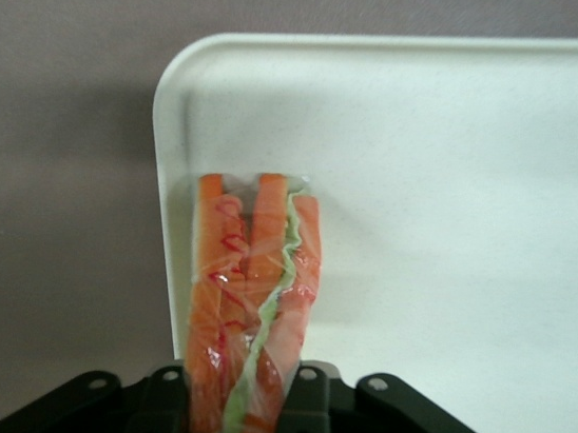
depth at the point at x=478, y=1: 16 cm
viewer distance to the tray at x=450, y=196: 19 cm
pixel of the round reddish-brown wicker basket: Not in view
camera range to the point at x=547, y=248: 19 cm
